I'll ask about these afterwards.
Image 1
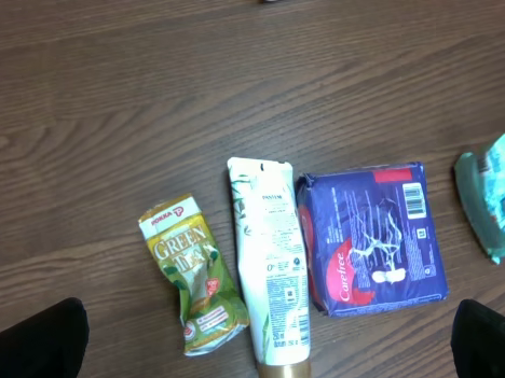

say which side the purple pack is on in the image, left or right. right
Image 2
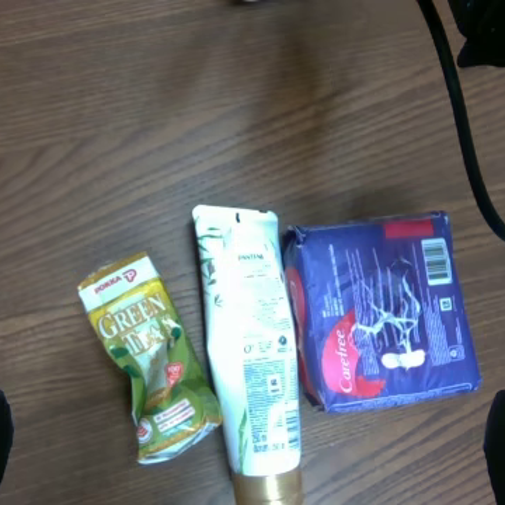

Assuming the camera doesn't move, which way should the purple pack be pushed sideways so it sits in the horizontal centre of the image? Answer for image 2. left
